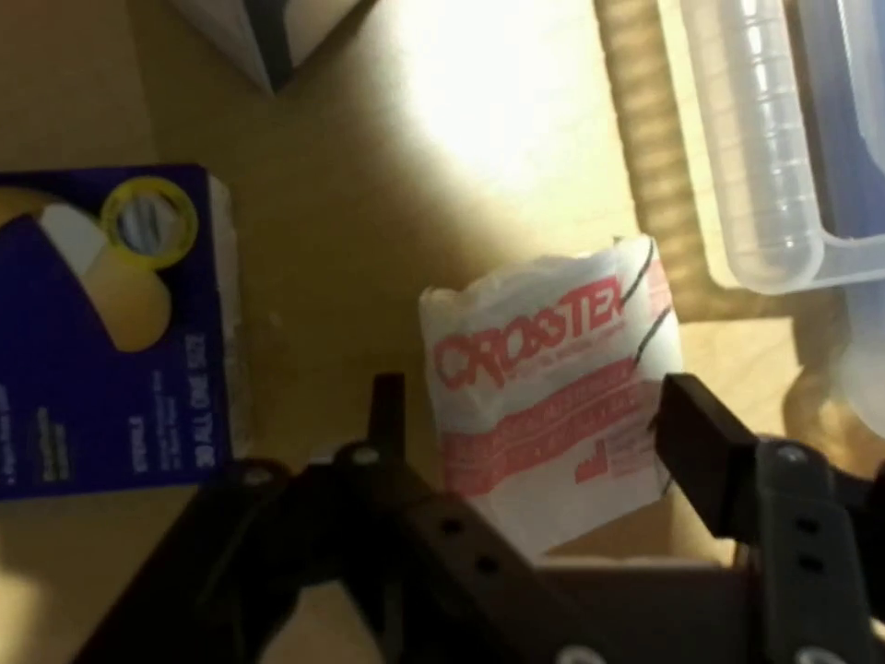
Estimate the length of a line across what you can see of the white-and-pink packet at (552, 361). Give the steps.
Physical span: about 6.9 cm
Opposite edges: (530, 260), (589, 531)
Apparent span = sqrt((589 - 530)^2 + (531 - 260)^2) = 277 px
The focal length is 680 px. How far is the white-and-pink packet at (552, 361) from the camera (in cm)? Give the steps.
Depth = focal length * physical span / apparent span = 680 * 6.9 / 277 = 16.9 cm
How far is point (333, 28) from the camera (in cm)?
16.5
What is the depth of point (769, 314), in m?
0.20
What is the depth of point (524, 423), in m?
0.16
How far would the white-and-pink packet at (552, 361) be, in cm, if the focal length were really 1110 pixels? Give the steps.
Depth = focal length * physical span / apparent span = 1110 * 6.9 / 277 = 27.6 cm
